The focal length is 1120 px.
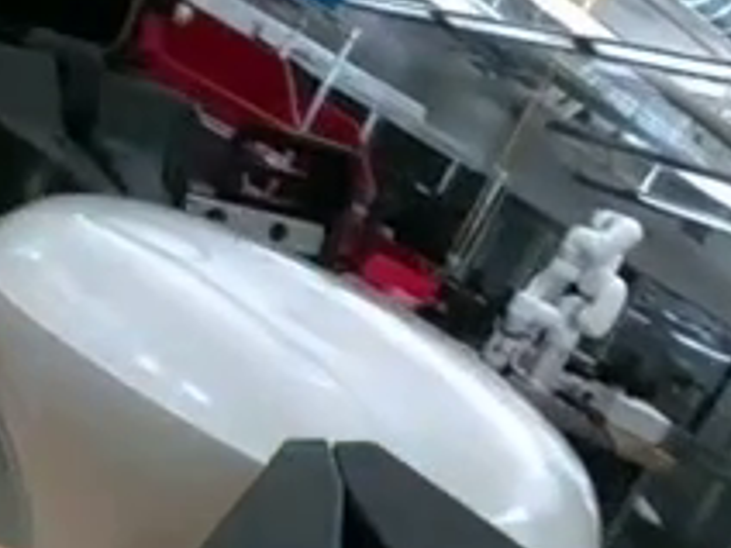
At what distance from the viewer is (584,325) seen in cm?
303.2

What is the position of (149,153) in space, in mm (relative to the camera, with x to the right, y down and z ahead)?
(-60, -33, 305)

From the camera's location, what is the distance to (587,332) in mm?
3077

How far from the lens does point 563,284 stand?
118.95 inches

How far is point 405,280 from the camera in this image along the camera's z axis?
11.590ft

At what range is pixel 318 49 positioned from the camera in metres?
3.46

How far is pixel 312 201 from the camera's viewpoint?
34.8 centimetres

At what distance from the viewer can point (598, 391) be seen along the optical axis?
3209mm

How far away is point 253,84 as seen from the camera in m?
2.96

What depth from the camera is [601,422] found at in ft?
10.35
